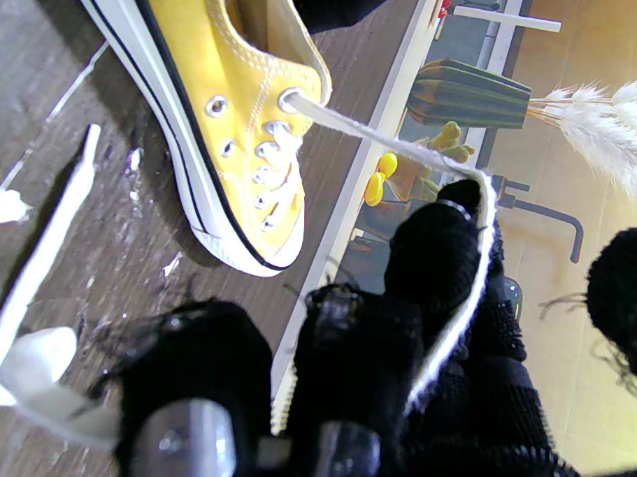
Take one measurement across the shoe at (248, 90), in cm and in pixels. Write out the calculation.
Real span ≈ 7.8 cm
Edges: (164, 132), (320, 55)
Apparent span = √((320 − 164)² + (132 − 55)²) = 174 px
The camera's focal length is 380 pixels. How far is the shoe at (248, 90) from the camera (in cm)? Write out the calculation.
Depth = focal length × real span ÷ apparent span = 380 × 7.8 ÷ 174 = 17.0 cm
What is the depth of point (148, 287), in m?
0.215
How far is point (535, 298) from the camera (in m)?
0.550
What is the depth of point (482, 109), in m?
0.634
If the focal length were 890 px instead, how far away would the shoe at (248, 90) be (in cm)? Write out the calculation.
Depth = focal length × real span ÷ apparent span = 890 × 7.8 ÷ 174 = 39.9 cm
